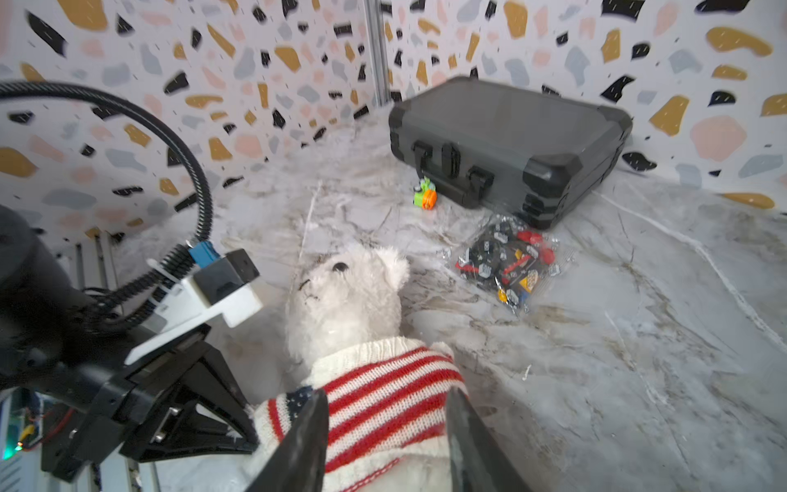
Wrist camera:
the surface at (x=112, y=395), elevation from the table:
14.2 centimetres.
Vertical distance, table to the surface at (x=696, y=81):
11.7 centimetres.
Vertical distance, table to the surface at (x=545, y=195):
6.8 centimetres.
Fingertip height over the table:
19.3 centimetres.
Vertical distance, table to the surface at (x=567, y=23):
17.6 centimetres.
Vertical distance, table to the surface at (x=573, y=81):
9.8 centimetres.
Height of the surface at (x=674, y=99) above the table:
9.2 centimetres.
